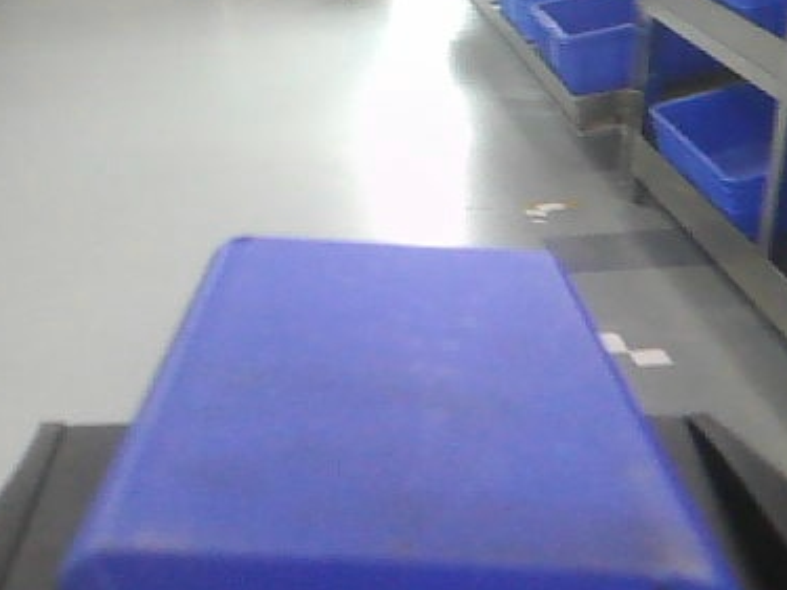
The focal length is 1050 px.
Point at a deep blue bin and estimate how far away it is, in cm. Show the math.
Position in the image: (391, 513)
Endpoints: (99, 492), (685, 492)
Apparent span = 685 − 99 = 586 px
True span ≈ 4.3 cm
Distance from the camera = focal length × true span / apparent span = 1050 × 4.3 / 586 = 7.7 cm
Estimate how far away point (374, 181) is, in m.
2.663
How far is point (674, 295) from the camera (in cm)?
212.7
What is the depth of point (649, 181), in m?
2.385
